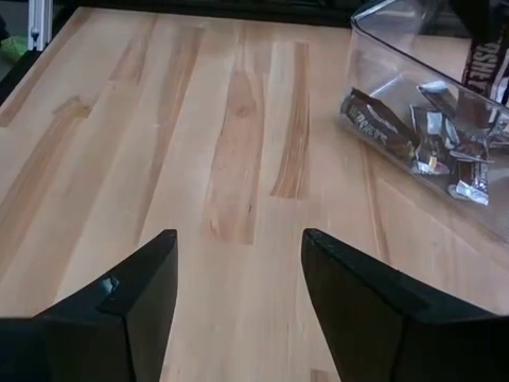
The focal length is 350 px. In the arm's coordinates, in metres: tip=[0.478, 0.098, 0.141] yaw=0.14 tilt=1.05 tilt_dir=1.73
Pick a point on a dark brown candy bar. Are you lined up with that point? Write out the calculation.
Dark brown candy bar: at (365, 110)
Where the gripper would land, going straight down: (238, 361)
Offset right in the image ≈ 0.123 m
Offset up in the image ≈ 0.204 m
Image right, in the arm's axes = (cos(yaw), sin(yaw)) = (cos(0.14), sin(0.14)) = (0.990, 0.140)
Image up, in the arm's axes = (-sin(yaw), cos(yaw)) = (-0.140, 0.990)
Move = offset right · image right + offset up · image up = 0.123 · (0.990, 0.140) + 0.204 · (-0.140, 0.990) = (0.093, 0.219) m
Target = tip + move = (0.478, 0.098) + (0.093, 0.219) = (0.571, 0.317) m
Distance to move = √(0.093² + 0.219²) = 0.238 m
Lined up (within 0.02 m)? 0.238 ≥ 0.02, so no
